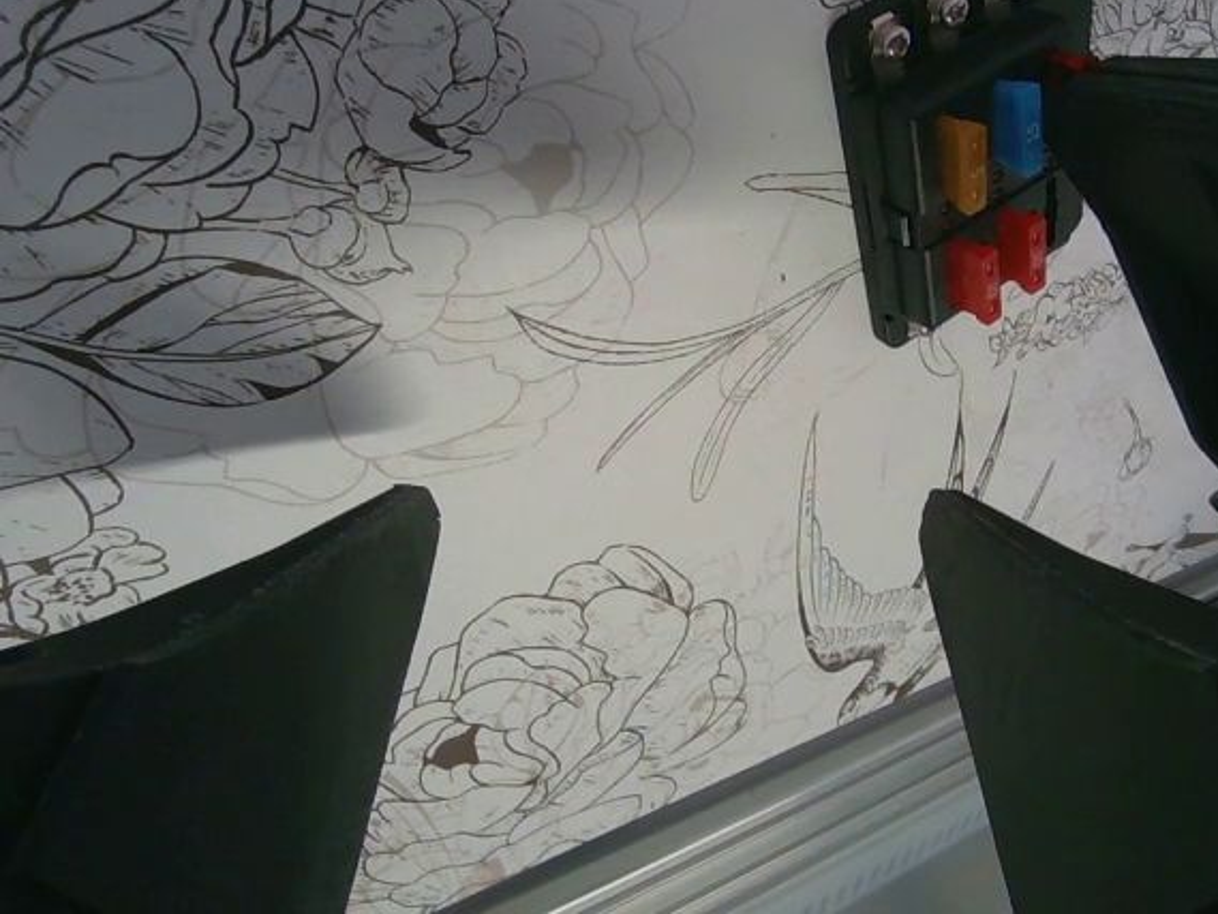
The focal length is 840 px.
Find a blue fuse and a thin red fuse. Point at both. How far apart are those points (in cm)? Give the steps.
Blue fuse: pixel (1019, 148), depth ≈ 16.8 cm
Thin red fuse: pixel (972, 262), depth ≈ 18.5 cm
Difference in the image plane ≈ 2.1 cm
Depth difference = 18.5 − 16.8 = 1.7 cm
Total distance = √(difference in the image plane² + depth difference²) = √(2.1² + 1.7²) = 2.7 cm
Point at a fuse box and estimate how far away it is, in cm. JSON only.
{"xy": [964, 197], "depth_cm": 17.4}
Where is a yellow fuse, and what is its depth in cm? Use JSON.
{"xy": [964, 142], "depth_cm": 16.5}
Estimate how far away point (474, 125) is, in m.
0.141
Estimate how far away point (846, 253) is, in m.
0.200
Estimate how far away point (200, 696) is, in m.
0.077
